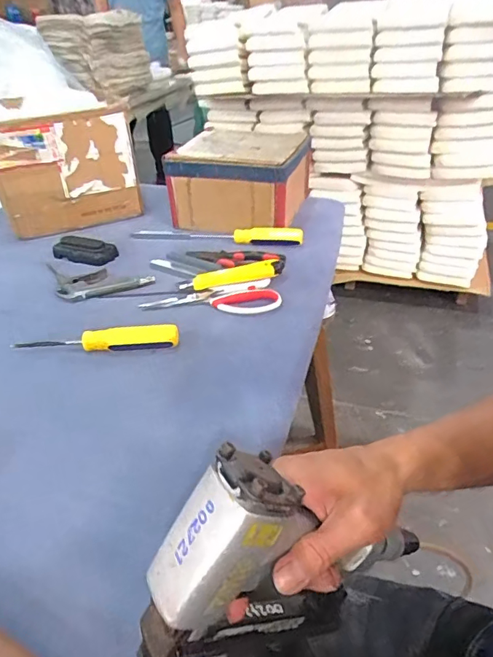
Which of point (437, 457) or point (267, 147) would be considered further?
point (267, 147)

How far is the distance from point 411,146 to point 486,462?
4.906ft

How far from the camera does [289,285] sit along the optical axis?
69.9 cm

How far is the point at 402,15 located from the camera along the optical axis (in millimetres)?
1451

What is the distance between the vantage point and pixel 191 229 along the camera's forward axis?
0.852 metres

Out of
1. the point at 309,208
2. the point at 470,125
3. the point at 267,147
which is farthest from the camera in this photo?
the point at 470,125

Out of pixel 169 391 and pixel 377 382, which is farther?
pixel 377 382

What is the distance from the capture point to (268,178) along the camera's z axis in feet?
2.493

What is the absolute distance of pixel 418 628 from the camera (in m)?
0.494

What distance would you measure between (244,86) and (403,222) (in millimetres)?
766

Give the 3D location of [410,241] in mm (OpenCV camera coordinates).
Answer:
(640, -341, 1839)

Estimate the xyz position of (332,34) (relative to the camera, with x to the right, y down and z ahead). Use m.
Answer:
(0.265, -0.908, 1.459)

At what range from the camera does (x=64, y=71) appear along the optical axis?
70.01 inches

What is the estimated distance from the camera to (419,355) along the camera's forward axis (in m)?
1.746

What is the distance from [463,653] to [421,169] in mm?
1530

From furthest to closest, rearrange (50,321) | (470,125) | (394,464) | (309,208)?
(470,125), (309,208), (50,321), (394,464)

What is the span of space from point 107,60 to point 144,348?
1.795 meters

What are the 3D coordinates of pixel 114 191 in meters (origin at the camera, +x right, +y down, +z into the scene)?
(-0.245, -0.255, 0.877)

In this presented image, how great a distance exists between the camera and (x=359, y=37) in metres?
1.465

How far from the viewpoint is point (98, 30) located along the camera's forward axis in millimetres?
1840

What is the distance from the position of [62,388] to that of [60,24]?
188.6 centimetres

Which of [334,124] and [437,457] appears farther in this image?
[334,124]

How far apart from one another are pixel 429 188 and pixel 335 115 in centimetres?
43.2
